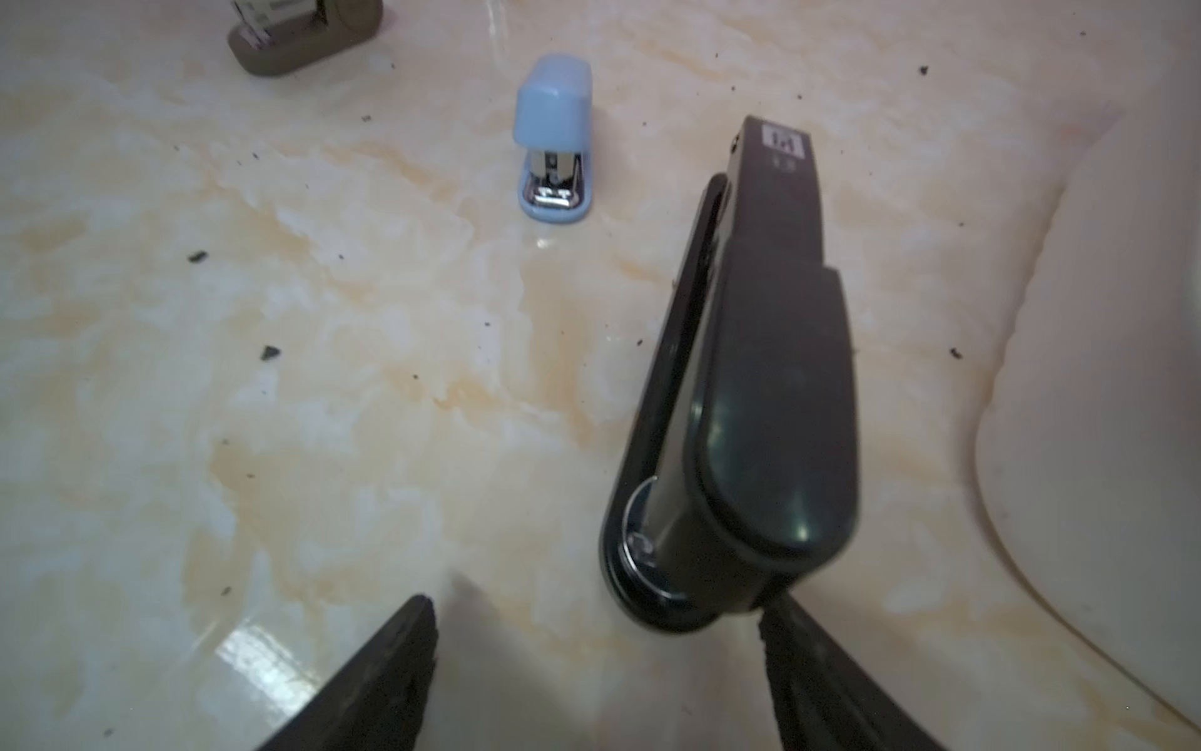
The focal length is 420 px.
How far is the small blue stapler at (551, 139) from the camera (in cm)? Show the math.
True size ≈ 2.6 cm
Endpoints: (513, 139), (592, 139)
Apparent size = 592 - 513 = 79 px
Depth = focal length × true size / apparent size = 420 × 2.6 / 79 = 13.8 cm
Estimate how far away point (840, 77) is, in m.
0.219
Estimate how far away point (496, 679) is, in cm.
9.8
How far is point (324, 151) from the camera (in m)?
0.168
